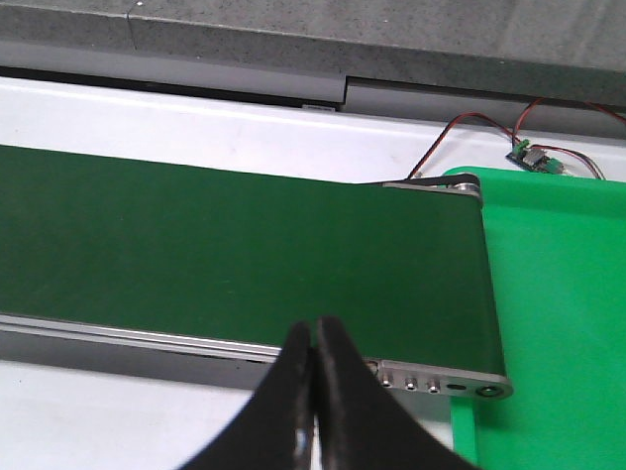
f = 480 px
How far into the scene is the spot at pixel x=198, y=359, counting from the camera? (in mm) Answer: 312
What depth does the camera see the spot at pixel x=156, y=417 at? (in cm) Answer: 33.2
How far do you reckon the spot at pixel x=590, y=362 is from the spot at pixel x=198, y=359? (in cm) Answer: 28.5
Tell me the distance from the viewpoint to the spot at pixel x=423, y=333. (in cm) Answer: 30.6
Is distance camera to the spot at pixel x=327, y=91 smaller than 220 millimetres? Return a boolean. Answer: false
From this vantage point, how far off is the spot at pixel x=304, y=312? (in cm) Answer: 31.3
